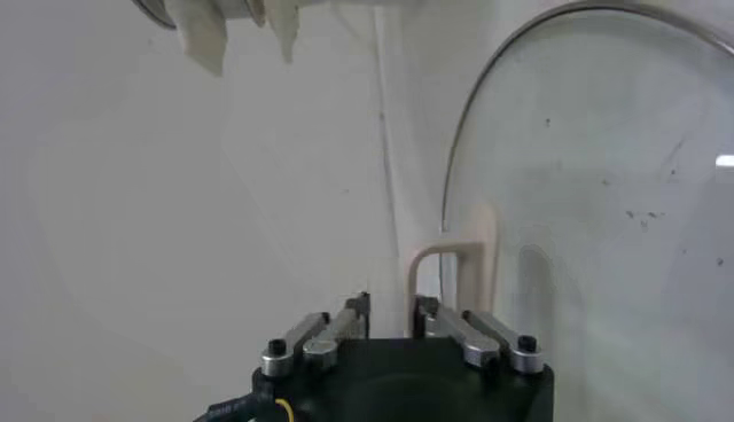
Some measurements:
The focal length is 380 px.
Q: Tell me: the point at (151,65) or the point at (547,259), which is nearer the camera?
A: The point at (547,259)
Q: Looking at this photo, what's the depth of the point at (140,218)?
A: 22 in
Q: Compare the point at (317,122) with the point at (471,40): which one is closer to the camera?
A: The point at (471,40)
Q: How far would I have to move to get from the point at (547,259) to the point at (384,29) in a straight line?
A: 16 in
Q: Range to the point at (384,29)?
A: 20 in
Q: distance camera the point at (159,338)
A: 24 in
